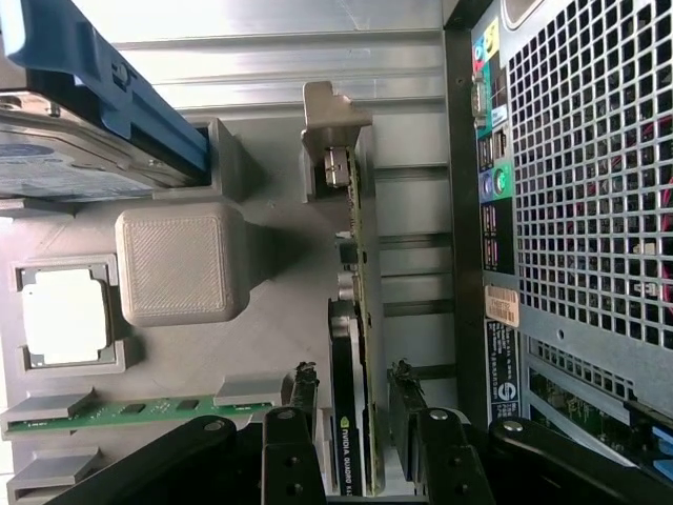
Prompt: I'm trying to figure out how much farther back the surface at (90, 372) is than the surface at (551, 46). Any idea? Use cm. Digits only.
Response: 6.8

Prompt: Distance of the surface at (43, 119) from the lens? Use cm. Digits only.
Response: 9.7

Prompt: The surface at (228, 89) — depth? Use cm. Digits only.
Response: 23.9

Prompt: Say how far the surface at (43, 119) is from the surface at (400, 485). Use cm. Digits only.
Response: 25.1

Prompt: Now determine: the surface at (400, 485) or the surface at (517, 450), which is farther from the camera?
Response: surface at (400, 485)

Prompt: How far from the surface at (551, 46) is the surface at (90, 372)? Use cm. Digits only.
Response: 26.7

Prompt: how far is it the surface at (228, 89) to the surface at (517, 450)
Use cm. Digits only.
Response: 22.8

Prompt: distance camera the surface at (395, 112)
Use cm. Digits only.
Response: 24.2

